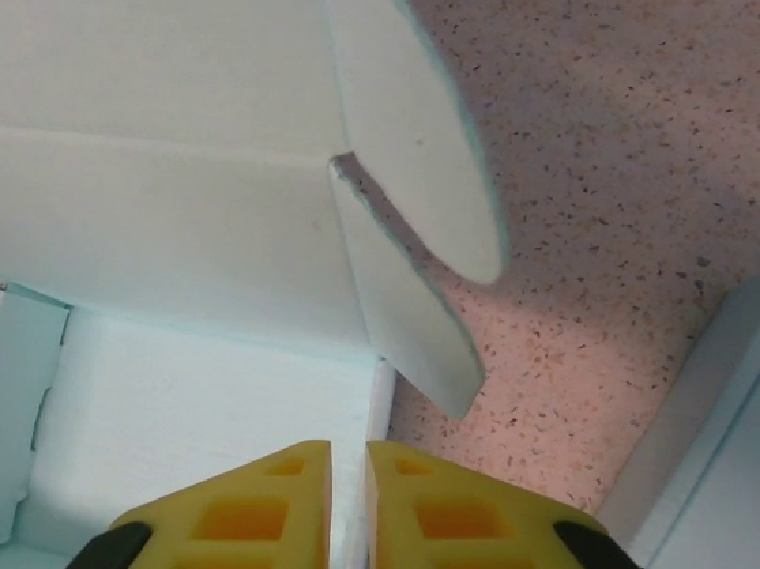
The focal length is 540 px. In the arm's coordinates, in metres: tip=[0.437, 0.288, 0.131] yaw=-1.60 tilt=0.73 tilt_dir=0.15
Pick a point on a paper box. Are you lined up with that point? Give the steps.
Paper box: pixel (121, 372)
Where the gripper would land, going straight down: (393, 433)
Error right in the image: about -0.117 m
Error up in the image: about 0.025 m
Image right, in the arm's axes = (cos(yaw), sin(yaw)) = (cos(-1.60), sin(-1.60)) = (-0.029, -1.000)
Image up, in the arm's axes = (-sin(yaw), cos(yaw)) = (1.000, -0.029)
Move = error right * image right + error up * image up = -0.117 * (-0.029, -1.000) + 0.025 * (1.000, -0.029) = (0.028, 0.116) m
Goal = tip + move = (0.437, 0.288) + (0.028, 0.116) = (0.465, 0.404) m
Distance to move = sqrt(0.028^2 + 0.116^2) = 0.119 m
Lined up (within 0.02 m)? 0.119 >= 0.02, so no
